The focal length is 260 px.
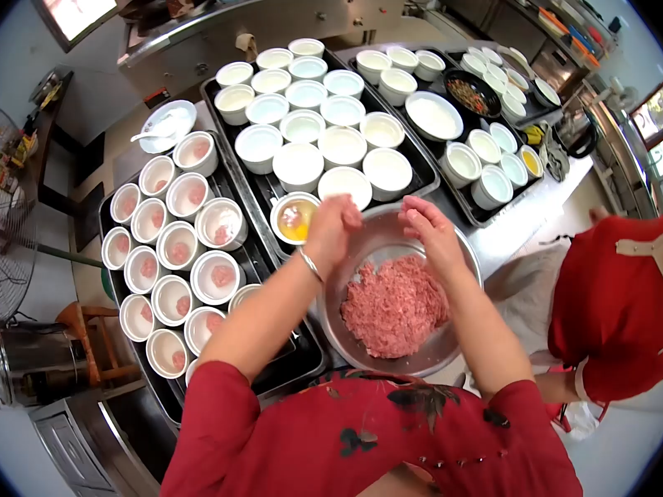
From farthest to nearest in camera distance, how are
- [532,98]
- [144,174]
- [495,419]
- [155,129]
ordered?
1. [532,98]
2. [155,129]
3. [144,174]
4. [495,419]

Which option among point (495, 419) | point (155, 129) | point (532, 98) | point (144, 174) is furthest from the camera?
point (532, 98)

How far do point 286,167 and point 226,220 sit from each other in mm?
170

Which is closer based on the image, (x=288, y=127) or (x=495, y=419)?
(x=495, y=419)

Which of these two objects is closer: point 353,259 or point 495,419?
point 495,419

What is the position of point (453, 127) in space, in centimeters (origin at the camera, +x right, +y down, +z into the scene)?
(32.5, -31.7, 56.5)

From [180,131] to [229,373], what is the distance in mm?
612

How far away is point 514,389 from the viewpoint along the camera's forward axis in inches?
8.92

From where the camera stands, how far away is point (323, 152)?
47.9 cm

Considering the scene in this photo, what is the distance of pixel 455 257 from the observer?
0.984 ft

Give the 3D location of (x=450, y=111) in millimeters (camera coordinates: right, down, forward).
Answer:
(327, -370, 565)

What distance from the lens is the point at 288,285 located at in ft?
1.00

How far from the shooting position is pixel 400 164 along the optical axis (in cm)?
48.5

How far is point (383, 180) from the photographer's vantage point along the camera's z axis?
0.48 metres

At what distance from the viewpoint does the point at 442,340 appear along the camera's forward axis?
0.46 m

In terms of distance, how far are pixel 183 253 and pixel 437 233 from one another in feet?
1.49

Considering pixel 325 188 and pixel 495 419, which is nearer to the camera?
pixel 495 419

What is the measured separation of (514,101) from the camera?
0.57 m

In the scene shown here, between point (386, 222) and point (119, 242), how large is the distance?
596 mm

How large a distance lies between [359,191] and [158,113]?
586mm

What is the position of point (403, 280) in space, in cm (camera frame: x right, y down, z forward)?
(13.3, 5.9, 45.7)

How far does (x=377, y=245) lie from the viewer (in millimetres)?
509

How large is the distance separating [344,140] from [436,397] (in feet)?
1.56
